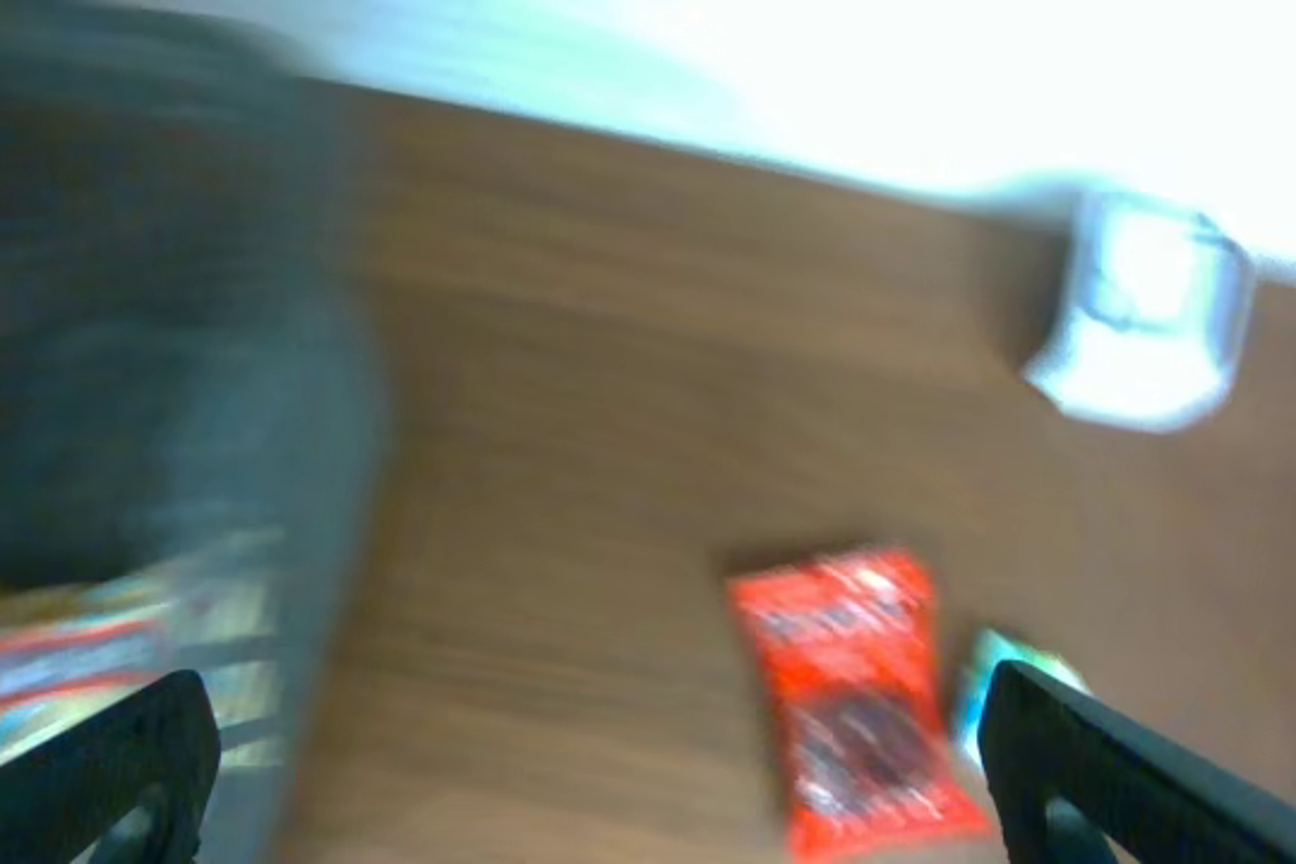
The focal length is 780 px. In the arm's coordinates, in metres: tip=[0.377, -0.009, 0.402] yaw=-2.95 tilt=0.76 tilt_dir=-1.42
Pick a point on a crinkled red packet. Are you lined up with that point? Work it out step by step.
Crinkled red packet: pixel (834, 613)
Going straight down, the gripper lands at: (574, 682)
Offset right in the picture ~ 0.164 m
Offset up in the picture ~ 0.043 m
Picture right, in the arm's axes = (cos(yaw), sin(yaw)) = (cos(-2.95), sin(-2.95)) = (-0.982, -0.190)
Picture up, in the arm's axes = (-sin(yaw), cos(yaw)) = (0.190, -0.982)
Move = offset right * picture right + offset up * picture up = 0.164 * (-0.982, -0.190) + 0.043 * (0.190, -0.982) = (-0.153, -0.073) m
Target = tip + move = (0.377, -0.009) + (-0.153, -0.073) = (0.224, -0.082) m
Distance to move = sqrt((-0.153)**2 + (-0.073)**2) = 0.170 m
Lined up (within 0.02 m)? 0.170 >= 0.02, so no
